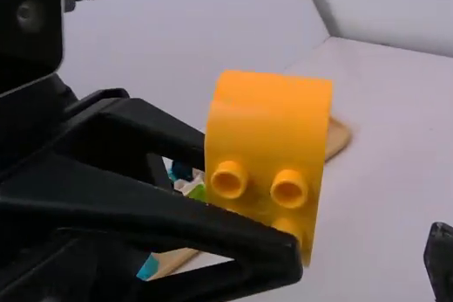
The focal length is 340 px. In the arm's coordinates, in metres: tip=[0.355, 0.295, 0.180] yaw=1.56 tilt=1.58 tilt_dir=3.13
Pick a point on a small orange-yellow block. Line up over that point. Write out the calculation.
Small orange-yellow block: pixel (266, 136)
Where the gripper would land: (258, 243)
Gap right in the picture ~ 0.017 m
Gap up in the picture ~ 0.006 m
Picture right, in the arm's axes = (cos(yaw), sin(yaw)) = (cos(1.56), sin(1.56)) = (0.011, 1.000)
Picture up, in the arm's axes = (-sin(yaw), cos(yaw)) = (-1.000, 0.011)
Move = gap right * picture right + gap up * picture up = 0.017 * (0.011, 1.000) + 0.006 * (-1.000, 0.011) = (-0.006, 0.017) m
Target = tip + move = (0.355, 0.295) + (-0.006, 0.017) = (0.349, 0.312) m
Distance to move = sqrt((-0.006)**2 + 0.017**2) = 0.018 m
Lined up before moving (within 0.02 m)? 0.018 < 0.02, so yes
